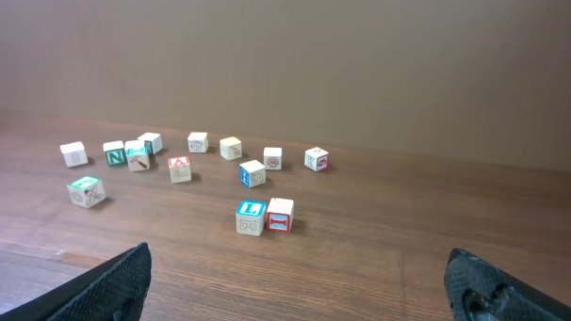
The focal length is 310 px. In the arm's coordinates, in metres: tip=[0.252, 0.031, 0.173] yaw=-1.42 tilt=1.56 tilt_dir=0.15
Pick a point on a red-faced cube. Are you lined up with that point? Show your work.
Red-faced cube: pixel (281, 214)
Spot straight below the gripper: below the image
Gap right in the image ~ -0.013 m
Gap up in the image ~ 0.236 m
Image right, in the arm's axes = (cos(yaw), sin(yaw)) = (cos(-1.42), sin(-1.42)) = (0.150, -0.989)
Image up, in the arm's axes = (-sin(yaw), cos(yaw)) = (0.989, 0.150)
Move = gap right * image right + gap up * image up = -0.013 * (0.150, -0.989) + 0.236 * (0.989, 0.150) = (0.231, 0.048) m
New position = tip + move = (0.252, 0.031) + (0.231, 0.048) = (0.483, 0.079) m
Length of the move = sqrt(0.231**2 + 0.048**2) = 0.236 m
Lined up (within 0.02 m)? 0.236 >= 0.02, so no
